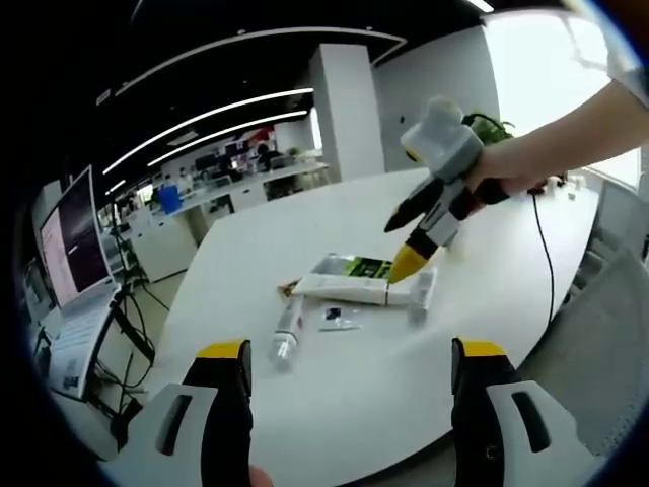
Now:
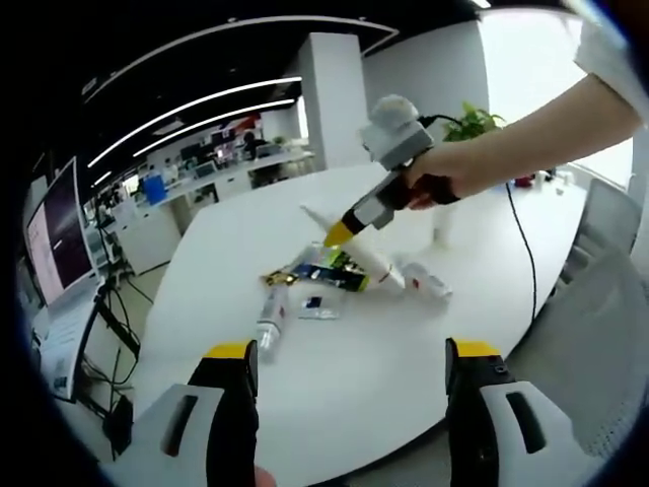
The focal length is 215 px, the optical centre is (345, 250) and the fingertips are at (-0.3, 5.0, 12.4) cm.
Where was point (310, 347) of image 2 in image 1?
[328, 357]
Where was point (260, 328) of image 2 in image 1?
[277, 337]
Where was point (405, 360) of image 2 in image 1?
[421, 368]
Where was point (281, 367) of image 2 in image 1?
[297, 376]
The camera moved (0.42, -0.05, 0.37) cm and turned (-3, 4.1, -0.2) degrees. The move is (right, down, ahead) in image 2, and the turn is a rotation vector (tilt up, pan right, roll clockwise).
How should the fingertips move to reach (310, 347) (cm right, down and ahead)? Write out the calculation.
In image 1: (328, 357)
Lens distortion: small
With the camera's turn undone = (328, 357) rotated by (3, -4.1, 0.2) degrees = (313, 344)
Parallax in x = 313 - 310 = 3 px, too small to triangulate
Estimated depth ≈ 24.9 cm
Right of the camera ≈ -4.4 cm
Down from the camera ≈ 12.3 cm
Offset = (right, down, depth) - fingertips = (-4.4, 12.3, 24.9) - (-0.3, 5.0, 12.4) = (-4.1, 7.3, 12.5) cm
Between the fingers? no
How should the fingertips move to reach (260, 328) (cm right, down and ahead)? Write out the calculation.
In image 1: (277, 337)
Lens distortion: small
With the camera's turn undone = (277, 337) rotated by (3, -4.1, 0.2) degrees = (261, 326)
Parallax in y = 326 - 328 = -2 px, too small to triangulate
Estimated depth ≈ 24.6 cm
Right of the camera ≈ -10.9 cm
Down from the camera ≈ 10.0 cm
Offset = (right, down, depth) - fingertips = (-10.9, 10.0, 24.6) - (-0.3, 5.0, 12.4) = (-10.6, 5.0, 12.2) cm
Between the fingers? no
